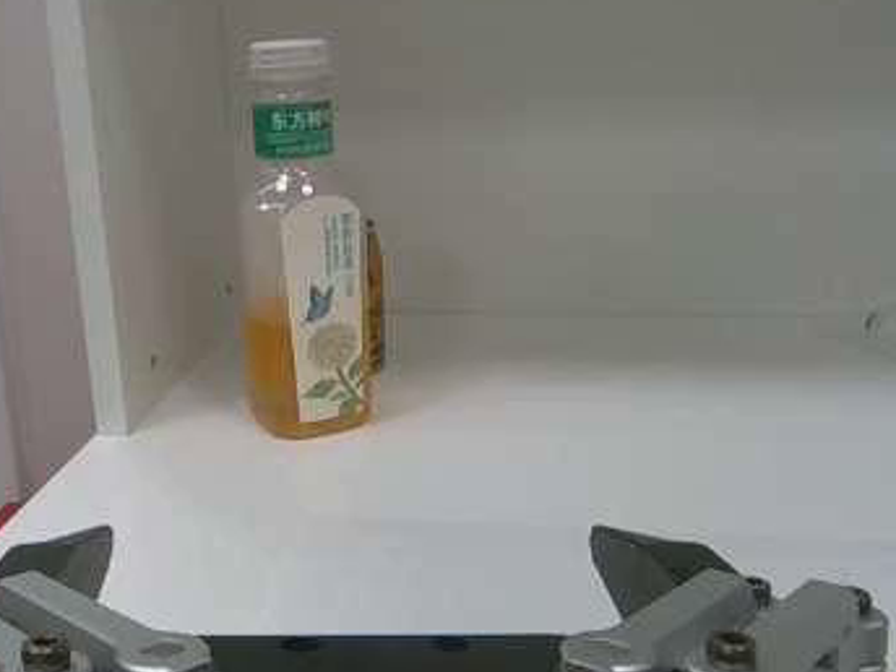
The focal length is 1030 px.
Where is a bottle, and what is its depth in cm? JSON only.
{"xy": [300, 225], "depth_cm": 51.1}
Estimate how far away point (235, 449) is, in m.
0.54
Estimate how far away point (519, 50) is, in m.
0.69
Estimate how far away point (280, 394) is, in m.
0.54
